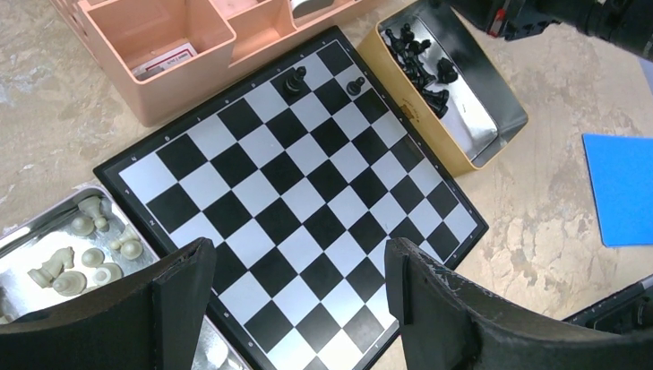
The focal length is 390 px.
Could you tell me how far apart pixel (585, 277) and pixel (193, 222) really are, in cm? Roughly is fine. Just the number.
49
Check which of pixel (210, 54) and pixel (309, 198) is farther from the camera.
pixel (309, 198)
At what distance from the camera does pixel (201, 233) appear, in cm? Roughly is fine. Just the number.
32
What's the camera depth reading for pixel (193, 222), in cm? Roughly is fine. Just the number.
32
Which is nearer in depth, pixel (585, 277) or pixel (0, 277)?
pixel (0, 277)
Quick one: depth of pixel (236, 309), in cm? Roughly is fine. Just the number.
32
